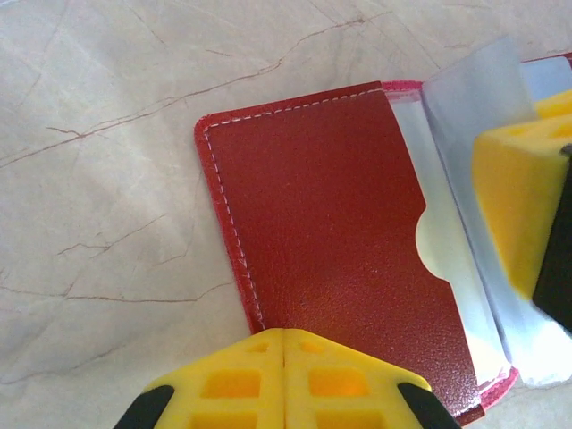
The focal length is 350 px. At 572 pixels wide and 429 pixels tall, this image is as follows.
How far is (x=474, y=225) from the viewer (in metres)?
0.12

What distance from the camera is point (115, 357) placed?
0.09m

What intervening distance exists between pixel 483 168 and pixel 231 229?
0.217ft

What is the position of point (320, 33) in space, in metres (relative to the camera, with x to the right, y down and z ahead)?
(0.013, -0.060, 0.114)

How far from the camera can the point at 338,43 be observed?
116 millimetres

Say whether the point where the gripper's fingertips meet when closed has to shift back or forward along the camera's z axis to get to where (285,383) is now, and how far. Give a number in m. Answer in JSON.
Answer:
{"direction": "back", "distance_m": 0.030}

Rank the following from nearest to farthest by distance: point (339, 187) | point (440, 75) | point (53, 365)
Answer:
point (53, 365) < point (339, 187) < point (440, 75)

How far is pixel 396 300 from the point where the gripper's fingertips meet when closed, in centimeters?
3.7

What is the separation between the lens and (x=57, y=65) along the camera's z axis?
89 millimetres

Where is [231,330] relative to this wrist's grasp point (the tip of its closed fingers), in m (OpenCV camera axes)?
(-0.014, -0.004, 0.002)

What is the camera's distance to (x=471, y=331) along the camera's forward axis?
0.362 feet

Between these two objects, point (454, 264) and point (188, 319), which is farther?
point (454, 264)

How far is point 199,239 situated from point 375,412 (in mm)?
59

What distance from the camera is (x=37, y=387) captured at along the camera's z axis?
0.08 metres

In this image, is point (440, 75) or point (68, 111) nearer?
point (68, 111)

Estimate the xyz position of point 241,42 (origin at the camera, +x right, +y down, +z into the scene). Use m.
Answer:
(-0.012, -0.052, 0.105)

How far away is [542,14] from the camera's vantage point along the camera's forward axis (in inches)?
5.87

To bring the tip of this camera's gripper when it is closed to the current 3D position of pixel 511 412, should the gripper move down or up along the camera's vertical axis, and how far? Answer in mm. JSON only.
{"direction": "down", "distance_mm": 32}

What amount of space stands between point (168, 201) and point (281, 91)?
4.8cm

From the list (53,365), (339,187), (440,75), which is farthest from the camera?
(440,75)

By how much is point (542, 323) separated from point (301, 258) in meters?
0.08

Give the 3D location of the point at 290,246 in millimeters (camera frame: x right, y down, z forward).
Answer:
(3, 9, 99)

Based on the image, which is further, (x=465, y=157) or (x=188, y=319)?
(x=465, y=157)

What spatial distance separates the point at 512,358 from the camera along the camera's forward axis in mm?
114

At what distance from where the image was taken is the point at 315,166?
104 millimetres

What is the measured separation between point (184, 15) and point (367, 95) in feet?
0.20

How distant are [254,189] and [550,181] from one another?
67 millimetres
